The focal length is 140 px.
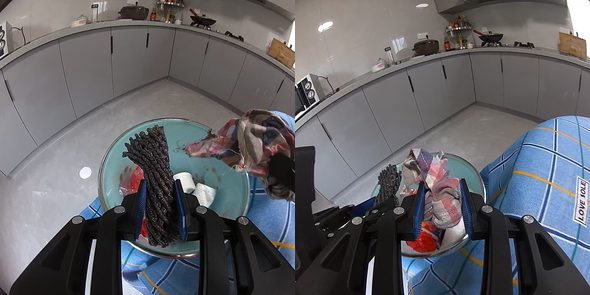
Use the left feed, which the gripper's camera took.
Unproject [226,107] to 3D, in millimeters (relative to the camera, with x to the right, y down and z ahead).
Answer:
(888, -466, 1379)

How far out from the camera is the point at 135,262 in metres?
0.27

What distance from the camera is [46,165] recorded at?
2.727 feet

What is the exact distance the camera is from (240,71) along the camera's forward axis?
0.99 meters

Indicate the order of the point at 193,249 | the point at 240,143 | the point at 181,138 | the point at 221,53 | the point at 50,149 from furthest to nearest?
the point at 221,53
the point at 50,149
the point at 181,138
the point at 193,249
the point at 240,143

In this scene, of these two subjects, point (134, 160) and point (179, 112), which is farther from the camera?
point (179, 112)

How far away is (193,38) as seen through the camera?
108.9 cm

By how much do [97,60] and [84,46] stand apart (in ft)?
0.56

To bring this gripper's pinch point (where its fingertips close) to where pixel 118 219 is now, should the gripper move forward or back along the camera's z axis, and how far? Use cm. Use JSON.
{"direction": "back", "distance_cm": 5.8}

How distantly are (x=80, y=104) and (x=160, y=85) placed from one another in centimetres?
100.5

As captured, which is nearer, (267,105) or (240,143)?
(240,143)

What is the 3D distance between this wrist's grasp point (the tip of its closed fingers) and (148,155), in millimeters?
30

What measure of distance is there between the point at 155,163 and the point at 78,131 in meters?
1.10

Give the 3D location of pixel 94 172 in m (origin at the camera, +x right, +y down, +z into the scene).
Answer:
(-0.337, 0.157, 0.842)

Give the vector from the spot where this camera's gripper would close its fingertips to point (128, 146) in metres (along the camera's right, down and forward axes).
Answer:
(-0.031, -0.038, 0.021)

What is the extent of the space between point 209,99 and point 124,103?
3.186ft

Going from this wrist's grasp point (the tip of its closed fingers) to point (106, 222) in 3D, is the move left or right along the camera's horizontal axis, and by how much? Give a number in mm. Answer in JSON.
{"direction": "left", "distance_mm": 34}

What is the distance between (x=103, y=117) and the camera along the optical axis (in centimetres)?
116.5

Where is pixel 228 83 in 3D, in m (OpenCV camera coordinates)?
(0.827, -0.674, 1.164)

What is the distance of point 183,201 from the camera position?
0.09 m

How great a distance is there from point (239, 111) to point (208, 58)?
2.205 feet

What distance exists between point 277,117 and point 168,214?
0.11 meters

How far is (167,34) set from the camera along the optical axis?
1123 millimetres

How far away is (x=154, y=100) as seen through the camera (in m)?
1.37

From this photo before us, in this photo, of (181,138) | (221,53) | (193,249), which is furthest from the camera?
(221,53)

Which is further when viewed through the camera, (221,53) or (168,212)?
(221,53)

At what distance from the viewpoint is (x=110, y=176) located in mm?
199
